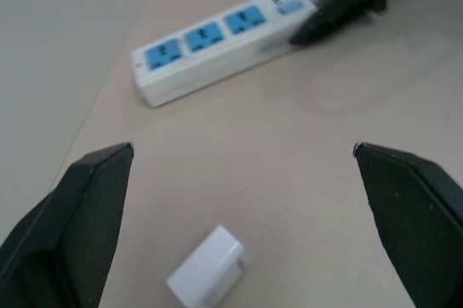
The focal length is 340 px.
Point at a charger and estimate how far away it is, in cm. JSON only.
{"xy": [204, 282], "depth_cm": 18.9}
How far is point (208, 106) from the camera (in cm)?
30.1
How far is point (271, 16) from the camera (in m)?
0.293
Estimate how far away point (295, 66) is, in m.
0.297
